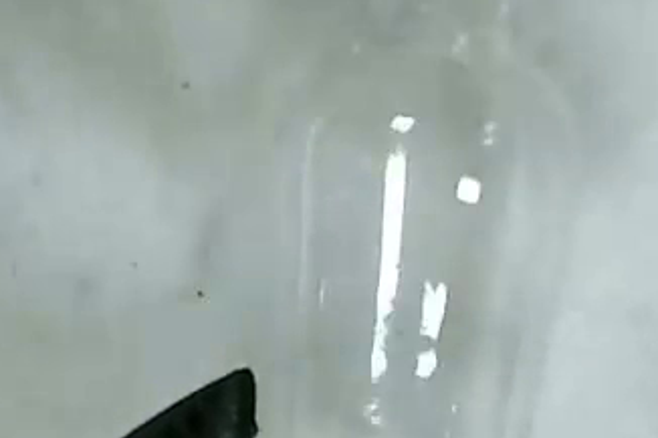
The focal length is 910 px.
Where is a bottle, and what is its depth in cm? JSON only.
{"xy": [430, 168], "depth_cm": 14.9}
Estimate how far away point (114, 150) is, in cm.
15.2
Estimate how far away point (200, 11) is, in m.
0.141
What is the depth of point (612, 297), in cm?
15.7
